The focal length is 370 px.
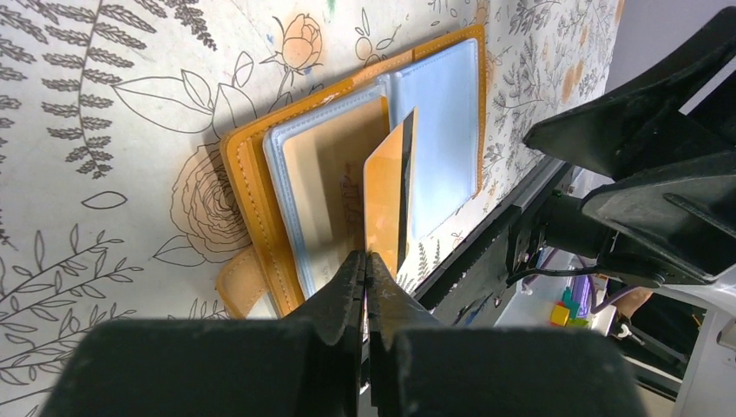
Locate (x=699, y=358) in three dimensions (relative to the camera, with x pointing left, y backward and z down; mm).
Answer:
(-792, -889, 350)

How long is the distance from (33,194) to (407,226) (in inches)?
5.56

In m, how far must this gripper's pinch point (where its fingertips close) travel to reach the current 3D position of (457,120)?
0.097

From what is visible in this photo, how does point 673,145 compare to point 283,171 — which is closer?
point 283,171

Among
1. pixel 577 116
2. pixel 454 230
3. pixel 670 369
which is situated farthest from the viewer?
pixel 670 369

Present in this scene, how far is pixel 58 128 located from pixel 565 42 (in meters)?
0.405

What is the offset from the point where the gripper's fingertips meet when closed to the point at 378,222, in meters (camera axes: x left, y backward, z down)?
(-0.006, -0.001, -0.015)

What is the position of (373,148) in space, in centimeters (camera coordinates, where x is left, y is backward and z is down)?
(-0.2, -15.1, -2.6)

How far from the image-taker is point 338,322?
3.06 inches

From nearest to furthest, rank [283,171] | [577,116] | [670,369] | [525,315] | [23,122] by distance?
1. [23,122]
2. [283,171]
3. [577,116]
4. [525,315]
5. [670,369]

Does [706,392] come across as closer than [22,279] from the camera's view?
No

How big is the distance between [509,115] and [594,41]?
25.7cm

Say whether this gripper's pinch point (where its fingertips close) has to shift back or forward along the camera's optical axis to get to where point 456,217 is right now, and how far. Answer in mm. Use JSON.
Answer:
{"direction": "forward", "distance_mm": 112}

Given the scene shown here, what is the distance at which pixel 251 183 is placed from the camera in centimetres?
11.3

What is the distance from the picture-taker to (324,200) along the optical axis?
13.6 cm

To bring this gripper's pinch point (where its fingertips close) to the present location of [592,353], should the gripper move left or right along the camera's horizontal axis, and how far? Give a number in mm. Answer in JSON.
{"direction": "right", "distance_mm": 22}

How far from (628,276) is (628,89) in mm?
229

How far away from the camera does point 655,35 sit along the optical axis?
0.535m

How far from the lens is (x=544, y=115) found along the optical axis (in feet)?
1.187

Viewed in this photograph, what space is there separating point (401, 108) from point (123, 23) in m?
0.101

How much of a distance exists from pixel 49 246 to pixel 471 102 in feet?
0.613

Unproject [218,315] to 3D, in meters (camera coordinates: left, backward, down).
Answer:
(0.052, -0.128, 0.036)

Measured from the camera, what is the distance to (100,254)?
0.311 ft

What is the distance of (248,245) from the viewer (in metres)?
0.131

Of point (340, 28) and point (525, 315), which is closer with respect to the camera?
point (340, 28)

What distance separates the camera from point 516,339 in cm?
3.3

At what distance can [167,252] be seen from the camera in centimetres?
10.8
